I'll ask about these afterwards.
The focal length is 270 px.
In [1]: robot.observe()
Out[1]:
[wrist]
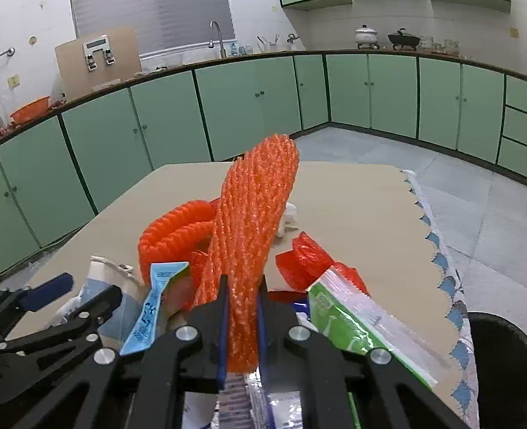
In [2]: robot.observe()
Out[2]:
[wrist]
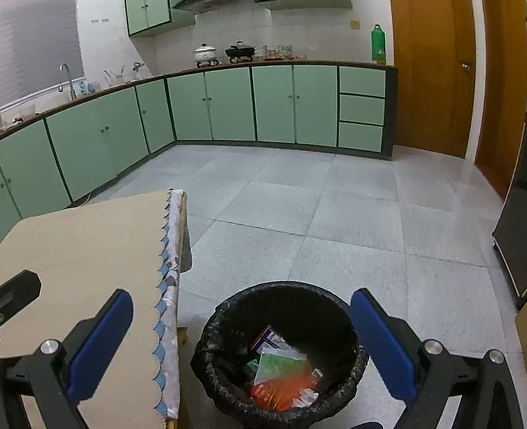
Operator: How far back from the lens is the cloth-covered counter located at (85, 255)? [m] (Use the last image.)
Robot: roughly 0.41 m
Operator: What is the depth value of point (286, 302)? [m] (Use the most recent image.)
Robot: roughly 0.62 m
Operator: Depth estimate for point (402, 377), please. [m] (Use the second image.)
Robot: roughly 0.07 m
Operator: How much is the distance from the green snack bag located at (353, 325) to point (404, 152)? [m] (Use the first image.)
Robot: roughly 2.02 m
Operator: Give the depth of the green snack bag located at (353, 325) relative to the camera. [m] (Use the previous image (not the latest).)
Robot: roughly 0.16 m
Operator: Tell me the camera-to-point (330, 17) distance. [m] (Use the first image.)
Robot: roughly 2.24 m
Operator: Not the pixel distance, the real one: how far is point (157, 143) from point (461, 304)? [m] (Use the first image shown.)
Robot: roughly 1.64 m
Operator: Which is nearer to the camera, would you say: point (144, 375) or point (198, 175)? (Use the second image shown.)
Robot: point (144, 375)
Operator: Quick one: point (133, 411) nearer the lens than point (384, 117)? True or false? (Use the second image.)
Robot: true
